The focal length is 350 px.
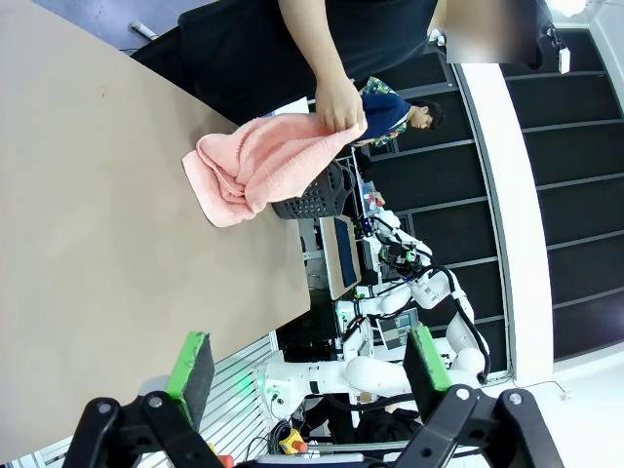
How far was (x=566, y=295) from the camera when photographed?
3941 mm

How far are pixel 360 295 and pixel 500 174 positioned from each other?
112.66 inches

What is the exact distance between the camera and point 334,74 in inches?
26.14

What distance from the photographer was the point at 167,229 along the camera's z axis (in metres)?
0.604

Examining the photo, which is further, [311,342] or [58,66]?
[311,342]

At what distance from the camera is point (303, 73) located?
81.2 centimetres

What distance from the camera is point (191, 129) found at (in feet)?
2.370

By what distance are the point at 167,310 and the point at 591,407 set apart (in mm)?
4463

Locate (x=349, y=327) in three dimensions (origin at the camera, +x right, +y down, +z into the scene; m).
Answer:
(0.255, 0.577, 2.285)

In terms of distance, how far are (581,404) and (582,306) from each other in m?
1.492

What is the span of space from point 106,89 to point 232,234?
17.99 inches

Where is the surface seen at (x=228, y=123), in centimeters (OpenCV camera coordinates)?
(-22.4, -31.6, 91.2)

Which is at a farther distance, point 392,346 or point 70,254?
point 392,346

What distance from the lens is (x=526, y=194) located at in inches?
162.74

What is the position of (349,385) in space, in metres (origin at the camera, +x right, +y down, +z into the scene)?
(0.123, 0.464, 1.058)

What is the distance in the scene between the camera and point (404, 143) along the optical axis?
4.860 meters

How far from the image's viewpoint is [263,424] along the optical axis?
106.6cm

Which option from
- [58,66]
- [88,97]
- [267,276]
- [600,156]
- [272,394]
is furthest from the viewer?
[600,156]

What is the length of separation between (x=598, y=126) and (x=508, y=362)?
373.1 cm

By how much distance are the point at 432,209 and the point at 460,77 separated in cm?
201.5

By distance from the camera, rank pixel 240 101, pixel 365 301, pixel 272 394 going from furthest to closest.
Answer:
pixel 365 301
pixel 272 394
pixel 240 101

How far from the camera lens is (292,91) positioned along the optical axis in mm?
873

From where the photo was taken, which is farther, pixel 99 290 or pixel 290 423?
pixel 290 423
